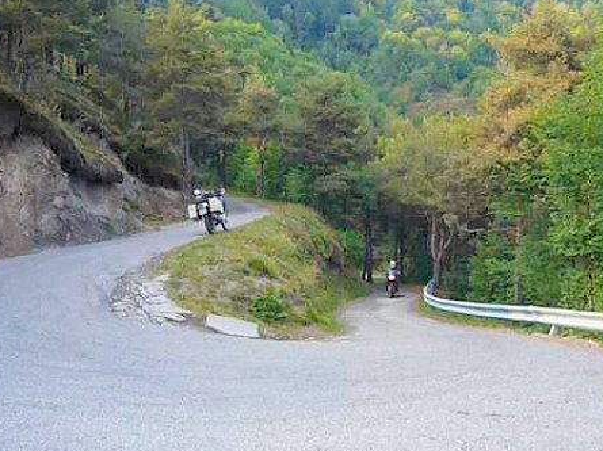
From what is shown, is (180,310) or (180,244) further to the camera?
(180,244)

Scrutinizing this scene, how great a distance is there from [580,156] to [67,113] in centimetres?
2440

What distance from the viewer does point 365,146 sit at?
43781 mm

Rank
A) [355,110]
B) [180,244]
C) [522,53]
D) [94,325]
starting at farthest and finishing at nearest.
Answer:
[355,110], [522,53], [180,244], [94,325]

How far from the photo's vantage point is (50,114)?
25.2 m

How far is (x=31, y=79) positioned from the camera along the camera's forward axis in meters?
31.1

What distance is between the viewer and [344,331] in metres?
16.1

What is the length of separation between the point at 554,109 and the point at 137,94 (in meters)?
33.8

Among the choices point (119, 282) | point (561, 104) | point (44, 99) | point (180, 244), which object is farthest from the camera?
point (44, 99)

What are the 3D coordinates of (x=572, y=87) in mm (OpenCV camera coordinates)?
(9525, -4845, 22801)

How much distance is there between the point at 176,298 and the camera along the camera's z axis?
1274 centimetres

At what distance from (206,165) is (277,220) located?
1275 inches

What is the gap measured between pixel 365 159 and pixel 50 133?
25.6 m

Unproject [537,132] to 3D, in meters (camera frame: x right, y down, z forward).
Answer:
(6.96, -2.75, 19.10)

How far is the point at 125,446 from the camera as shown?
15.3 ft

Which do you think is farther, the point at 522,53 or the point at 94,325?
the point at 522,53

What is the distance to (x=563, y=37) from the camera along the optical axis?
24074mm

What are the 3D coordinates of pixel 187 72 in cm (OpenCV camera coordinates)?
(-641, -860, 3667)

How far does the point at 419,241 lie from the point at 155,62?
1137 inches

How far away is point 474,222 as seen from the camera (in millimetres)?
35278

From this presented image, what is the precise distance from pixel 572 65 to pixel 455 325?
1204 cm

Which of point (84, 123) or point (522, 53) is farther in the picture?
point (84, 123)

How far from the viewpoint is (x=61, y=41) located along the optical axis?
32.2 metres
